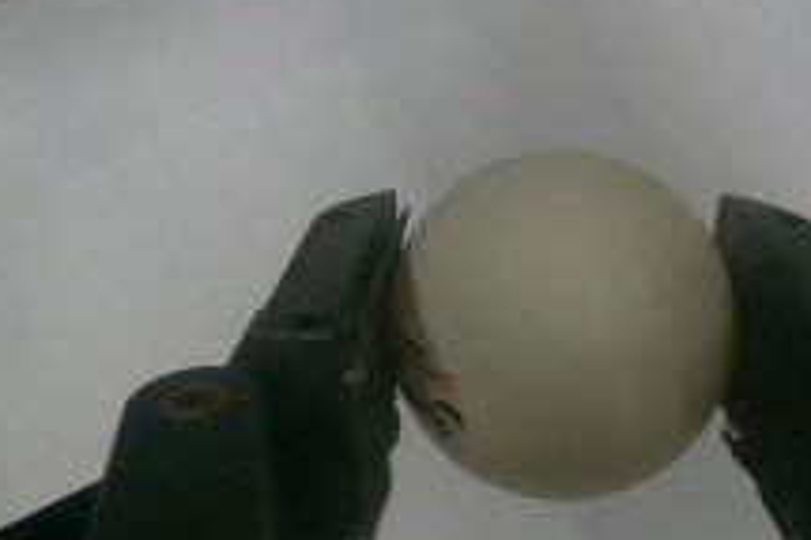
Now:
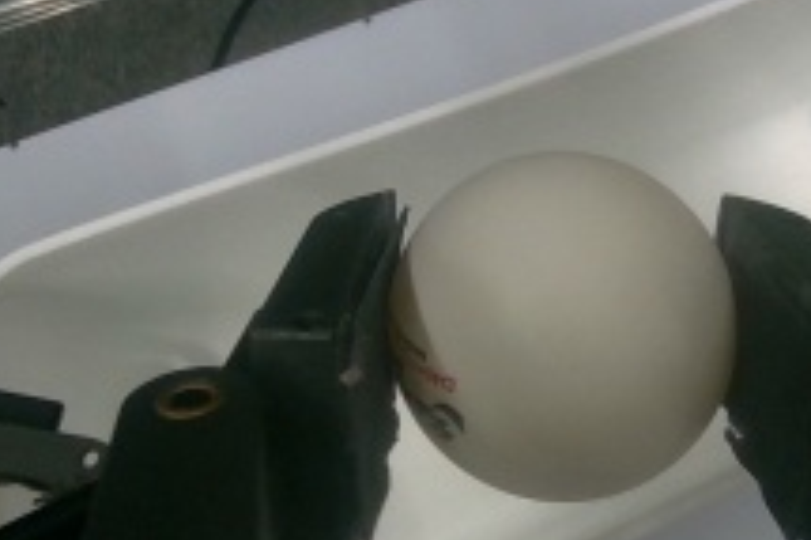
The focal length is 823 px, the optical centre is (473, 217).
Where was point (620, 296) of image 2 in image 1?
moved
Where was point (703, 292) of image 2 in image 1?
moved
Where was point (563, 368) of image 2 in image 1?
moved
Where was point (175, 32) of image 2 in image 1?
out of view
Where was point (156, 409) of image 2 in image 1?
on the gripper
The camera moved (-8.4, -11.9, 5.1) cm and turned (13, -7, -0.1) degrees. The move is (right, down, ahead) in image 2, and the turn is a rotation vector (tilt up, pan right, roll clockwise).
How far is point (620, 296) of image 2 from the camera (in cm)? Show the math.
In image 1: it moved, so can't triangulate
Depth by eye: about 8.3 cm
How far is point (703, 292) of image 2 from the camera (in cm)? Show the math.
In image 1: it moved, so can't triangulate
Depth by eye: about 8.8 cm
